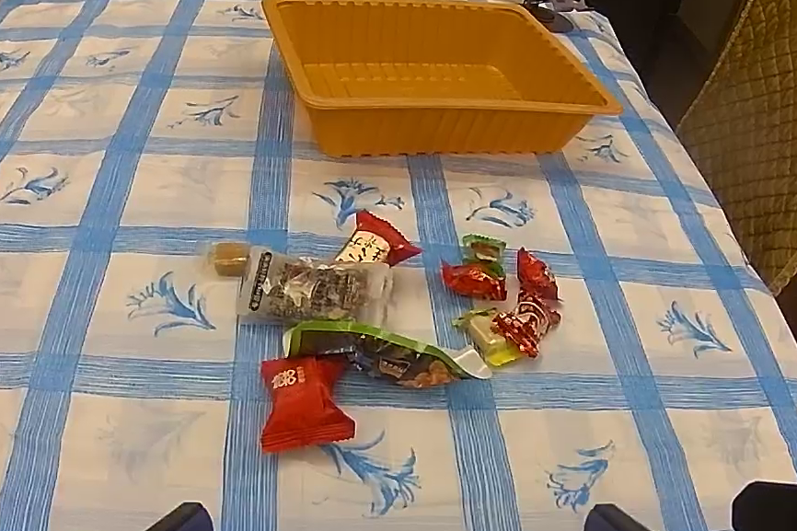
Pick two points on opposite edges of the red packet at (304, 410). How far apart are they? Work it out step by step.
Real size ~ 4.8 cm
Endpoints: (297, 357), (309, 447)
Size in pixels = sqrt((309 - 297)**2 + (447 - 357)**2) = 91 px
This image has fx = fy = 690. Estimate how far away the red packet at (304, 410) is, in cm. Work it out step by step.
Distance from the camera = focal length * real size / size in pixels = 690 * 4.8 / 91 = 36.4 cm
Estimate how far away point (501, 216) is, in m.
0.51
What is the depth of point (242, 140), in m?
0.52
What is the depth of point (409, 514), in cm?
34.0
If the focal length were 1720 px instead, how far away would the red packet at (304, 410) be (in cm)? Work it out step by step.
Distance from the camera = focal length * real size / size in pixels = 1720 * 4.8 / 91 = 90.7 cm
